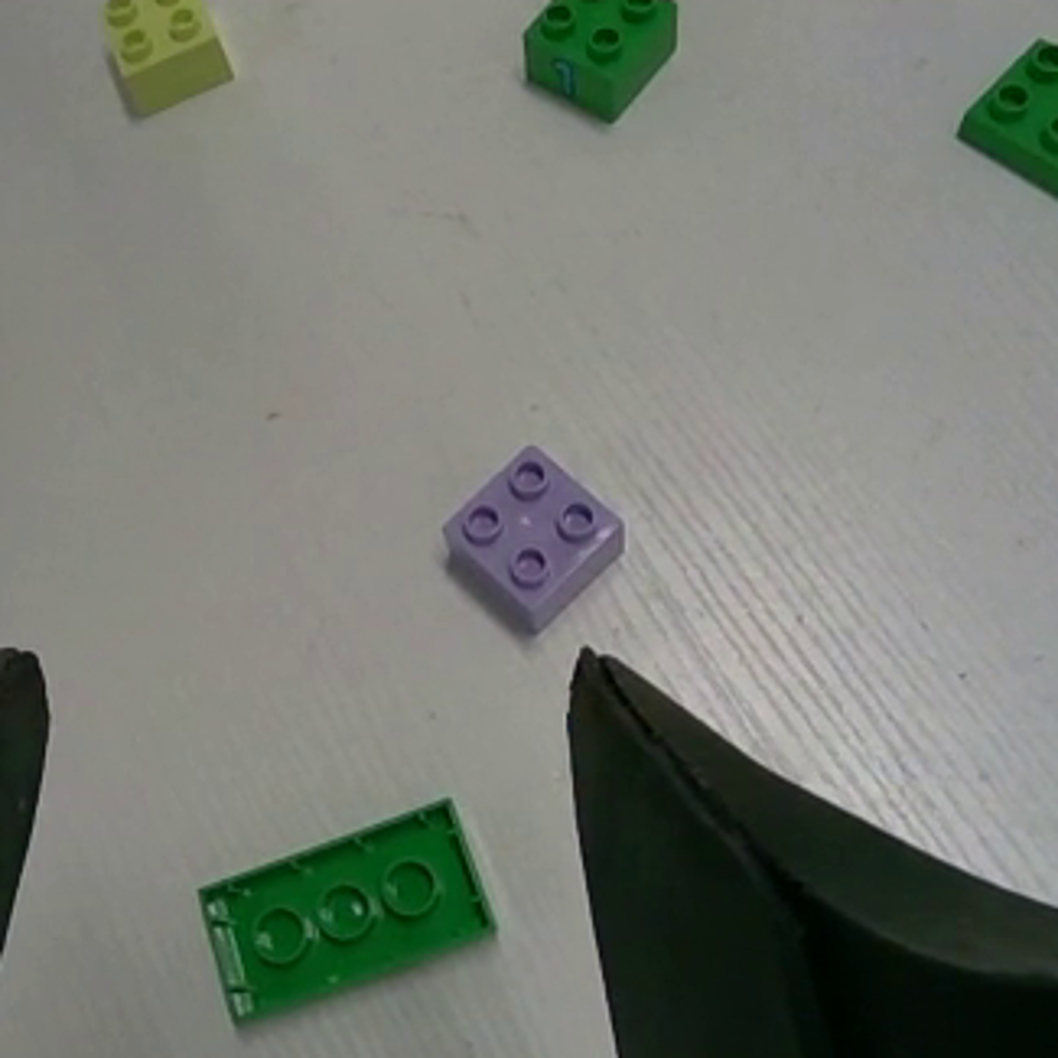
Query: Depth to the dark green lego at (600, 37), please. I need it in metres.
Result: About 0.356 metres from the camera.
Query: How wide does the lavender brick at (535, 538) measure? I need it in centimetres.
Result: Best guess: 3.4 centimetres.
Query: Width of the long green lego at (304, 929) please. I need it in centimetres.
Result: 3.2 centimetres wide.
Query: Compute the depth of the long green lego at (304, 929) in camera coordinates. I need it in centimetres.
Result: It's about 29.5 centimetres away.
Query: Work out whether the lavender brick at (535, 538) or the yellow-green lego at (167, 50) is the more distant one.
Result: The yellow-green lego lies farther out.
